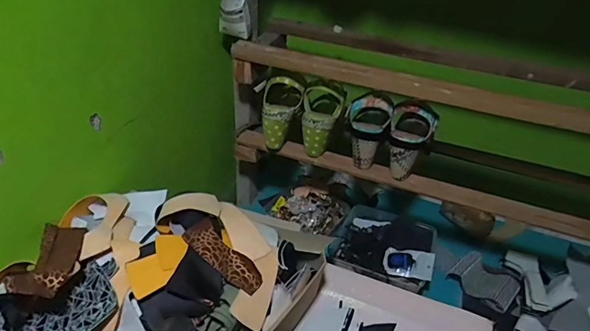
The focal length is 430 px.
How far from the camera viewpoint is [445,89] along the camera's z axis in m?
0.718

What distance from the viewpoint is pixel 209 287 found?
55.4cm

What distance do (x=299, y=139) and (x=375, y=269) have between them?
309 millimetres

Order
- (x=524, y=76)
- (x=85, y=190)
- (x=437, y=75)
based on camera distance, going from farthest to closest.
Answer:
(x=437, y=75) > (x=524, y=76) > (x=85, y=190)

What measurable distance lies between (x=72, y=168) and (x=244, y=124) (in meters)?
0.436

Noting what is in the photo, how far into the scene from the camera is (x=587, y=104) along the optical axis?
828mm

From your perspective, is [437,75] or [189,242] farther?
[437,75]

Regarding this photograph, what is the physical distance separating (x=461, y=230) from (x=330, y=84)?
55.4 centimetres

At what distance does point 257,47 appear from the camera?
0.809 metres

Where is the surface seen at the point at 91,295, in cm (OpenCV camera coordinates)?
(-25.8, 16.5, 54.6)

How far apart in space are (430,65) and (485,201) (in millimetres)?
281

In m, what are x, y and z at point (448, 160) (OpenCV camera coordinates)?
(0.346, -0.012, 0.980)

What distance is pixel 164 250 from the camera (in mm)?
564

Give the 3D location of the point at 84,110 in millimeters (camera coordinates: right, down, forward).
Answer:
(-293, -77, 603)

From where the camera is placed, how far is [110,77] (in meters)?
0.648

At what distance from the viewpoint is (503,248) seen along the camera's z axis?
111.6 centimetres

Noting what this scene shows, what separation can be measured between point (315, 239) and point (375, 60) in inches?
15.83

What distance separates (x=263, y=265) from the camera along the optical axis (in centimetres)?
58.6

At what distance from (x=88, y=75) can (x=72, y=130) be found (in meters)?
0.081

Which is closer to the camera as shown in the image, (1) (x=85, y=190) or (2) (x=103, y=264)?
(2) (x=103, y=264)

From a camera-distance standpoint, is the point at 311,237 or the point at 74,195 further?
the point at 311,237

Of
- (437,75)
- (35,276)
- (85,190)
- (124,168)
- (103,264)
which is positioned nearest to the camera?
(35,276)

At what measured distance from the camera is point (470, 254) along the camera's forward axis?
1.011 metres
